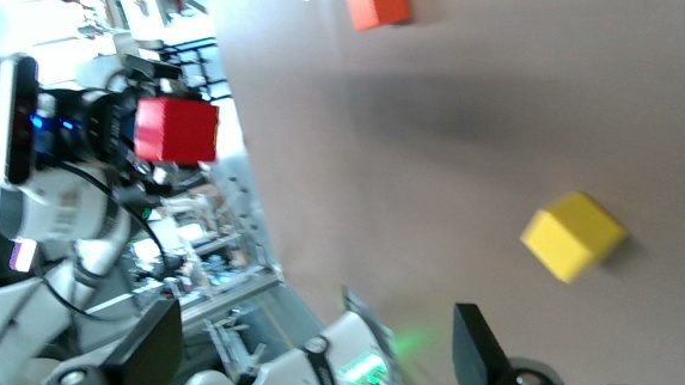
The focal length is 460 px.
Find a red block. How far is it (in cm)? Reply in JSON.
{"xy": [176, 130], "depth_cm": 32.2}
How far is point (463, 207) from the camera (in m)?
0.568
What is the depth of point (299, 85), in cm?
90.9
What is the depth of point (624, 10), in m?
0.329
